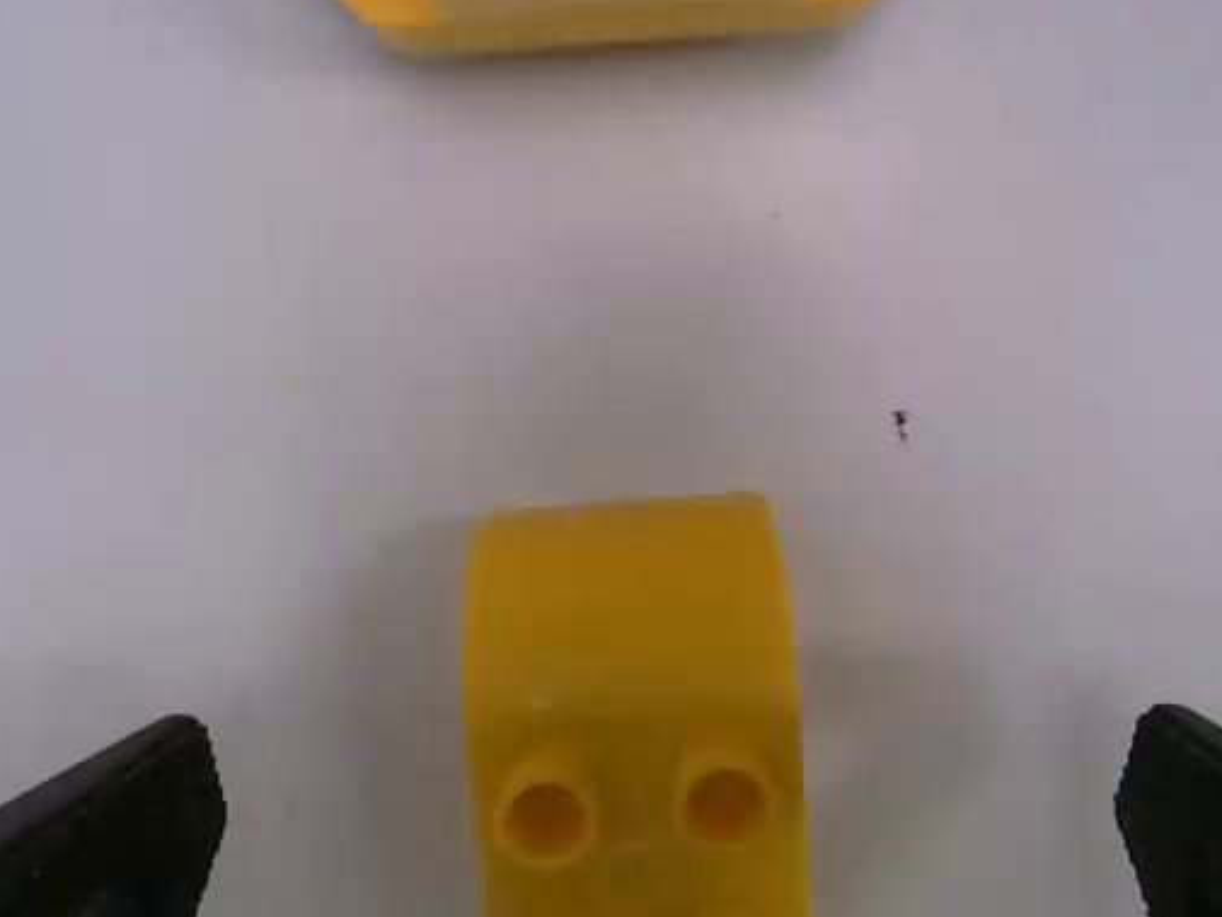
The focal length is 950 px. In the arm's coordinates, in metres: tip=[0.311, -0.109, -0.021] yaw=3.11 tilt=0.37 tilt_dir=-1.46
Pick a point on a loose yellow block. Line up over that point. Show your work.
Loose yellow block: pixel (635, 702)
Spot straight below the gripper: (674, 765)
Gap right in the picture: about -0.002 m
Gap up in the picture: about 0.011 m
Picture right, in the arm's axes = (cos(yaw), sin(yaw)) = (cos(3.11), sin(3.11)) = (-1.000, 0.032)
Picture up, in the arm's axes = (-sin(yaw), cos(yaw)) = (-0.032, -1.000)
Move = gap right * picture right + gap up * picture up = -0.002 * (-1.000, 0.032) + 0.011 * (-0.032, -1.000) = (0.002, -0.011) m
Goal = tip + move = (0.311, -0.109) + (0.002, -0.011) = (0.313, -0.120) m
Distance to move = sqrt(0.002^2 + (-0.011)^2) = 0.011 m
Lined up before moving (within 0.02 m)? 0.011 < 0.02, so yes
